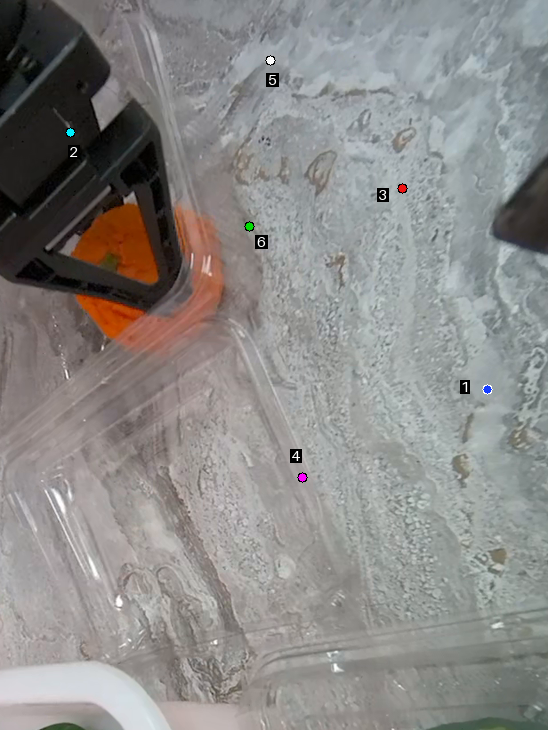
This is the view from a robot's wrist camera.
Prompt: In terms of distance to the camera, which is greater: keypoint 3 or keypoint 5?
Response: Keypoint 5

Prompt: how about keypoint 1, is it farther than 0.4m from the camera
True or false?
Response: False

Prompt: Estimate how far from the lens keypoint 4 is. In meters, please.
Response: Approx. 0.262m

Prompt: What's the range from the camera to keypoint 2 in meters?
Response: Approx. 0.204m

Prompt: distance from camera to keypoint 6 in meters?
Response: Approx. 0.307m

